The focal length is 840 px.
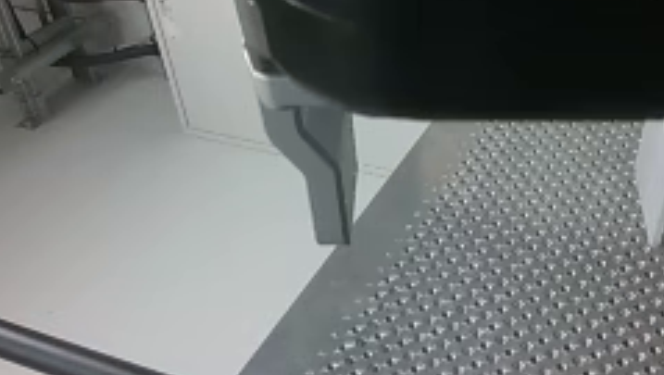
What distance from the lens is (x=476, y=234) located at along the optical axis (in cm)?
73.6

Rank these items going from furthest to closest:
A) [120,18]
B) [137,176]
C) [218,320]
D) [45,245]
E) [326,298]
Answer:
1. [120,18]
2. [137,176]
3. [45,245]
4. [218,320]
5. [326,298]

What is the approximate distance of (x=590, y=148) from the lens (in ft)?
2.682

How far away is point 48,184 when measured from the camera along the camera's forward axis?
2.111 meters

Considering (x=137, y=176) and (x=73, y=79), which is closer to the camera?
(x=137, y=176)

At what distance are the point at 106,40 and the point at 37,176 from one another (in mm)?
506

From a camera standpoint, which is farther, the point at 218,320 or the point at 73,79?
the point at 73,79

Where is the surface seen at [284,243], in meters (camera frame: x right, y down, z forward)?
(-0.100, 0.119, 1.833)

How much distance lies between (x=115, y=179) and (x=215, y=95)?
0.309 metres

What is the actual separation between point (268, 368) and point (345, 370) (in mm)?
59

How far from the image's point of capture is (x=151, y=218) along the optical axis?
1.961m

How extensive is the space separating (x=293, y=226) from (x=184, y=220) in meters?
0.246

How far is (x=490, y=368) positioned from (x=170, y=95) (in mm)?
1900

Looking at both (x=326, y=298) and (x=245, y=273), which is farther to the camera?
(x=245, y=273)

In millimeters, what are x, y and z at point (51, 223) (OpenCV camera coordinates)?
(-620, 80, 1988)

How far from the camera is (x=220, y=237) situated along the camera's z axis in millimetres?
1870

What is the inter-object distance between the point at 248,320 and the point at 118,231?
440 millimetres

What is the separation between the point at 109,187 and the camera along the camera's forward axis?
6.801ft

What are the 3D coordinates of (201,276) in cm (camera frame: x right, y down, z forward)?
(-26.4, 18.2, 177.9)

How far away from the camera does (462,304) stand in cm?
67.0

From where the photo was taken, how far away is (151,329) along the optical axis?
66.06 inches

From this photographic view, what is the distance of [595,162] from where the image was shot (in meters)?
0.800

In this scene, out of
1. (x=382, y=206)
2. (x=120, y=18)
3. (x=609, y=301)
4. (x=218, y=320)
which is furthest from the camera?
(x=120, y=18)
